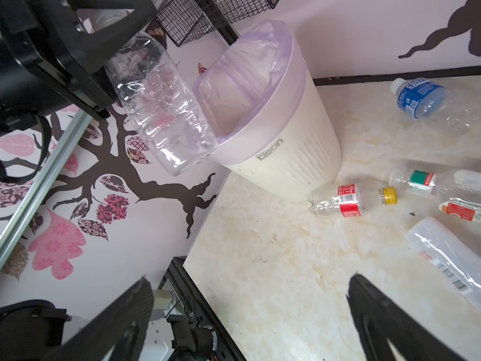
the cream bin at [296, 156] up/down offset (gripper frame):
2.3 in down
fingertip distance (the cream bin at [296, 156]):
11.8 in
